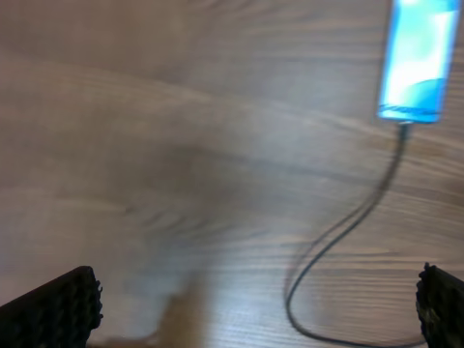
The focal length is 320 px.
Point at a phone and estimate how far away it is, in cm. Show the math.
Pixel: (424, 18)
Endpoints: (386, 54), (449, 63)
Size in the image = sqrt((449 - 386)**2 + (63 - 54)**2) = 64 px
Physical size ~ 8.2 cm
Depth = focal length * physical size / size in the image = 320 * 8.2 / 64 = 41.0 cm
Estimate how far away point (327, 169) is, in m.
0.408
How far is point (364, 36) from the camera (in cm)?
39.1
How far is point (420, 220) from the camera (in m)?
0.419
